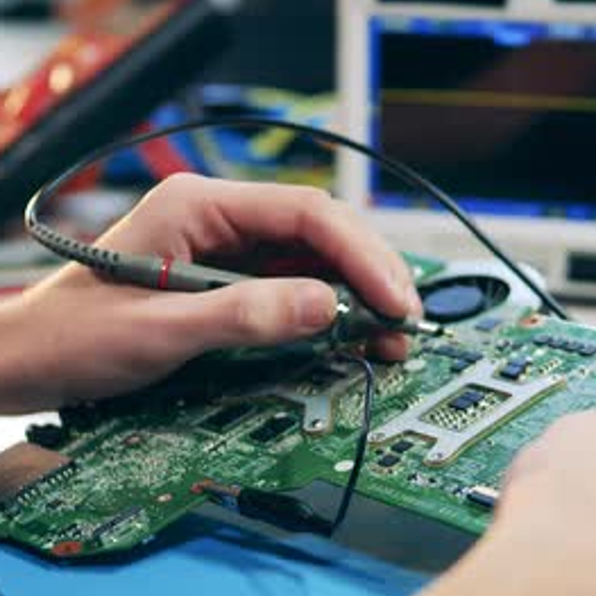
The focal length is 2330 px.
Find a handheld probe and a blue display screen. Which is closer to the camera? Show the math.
Handheld probe: at (211, 279), depth ≈ 82.2 cm
Blue display screen: at (551, 118), depth ≈ 99.0 cm
Comparison: 82.2 < 99.0
Answer: handheld probe
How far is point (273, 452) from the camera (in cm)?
78.0
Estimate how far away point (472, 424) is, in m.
0.77
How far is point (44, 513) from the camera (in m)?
0.77
